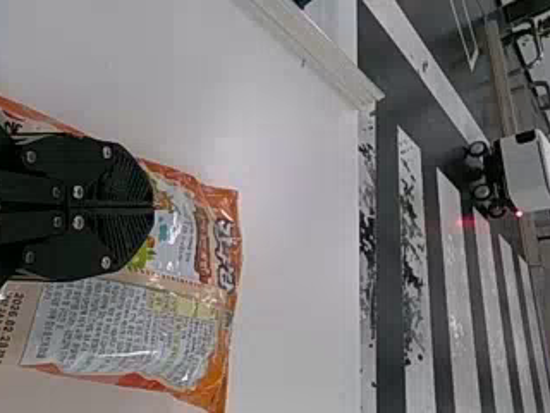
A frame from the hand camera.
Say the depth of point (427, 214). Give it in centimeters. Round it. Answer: 284cm.
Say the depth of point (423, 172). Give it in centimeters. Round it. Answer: 296cm.
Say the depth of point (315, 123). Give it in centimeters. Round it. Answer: 51cm.
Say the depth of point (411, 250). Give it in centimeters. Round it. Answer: 249cm.
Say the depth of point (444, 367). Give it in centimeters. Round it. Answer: 251cm.
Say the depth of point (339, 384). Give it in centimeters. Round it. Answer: 43cm.
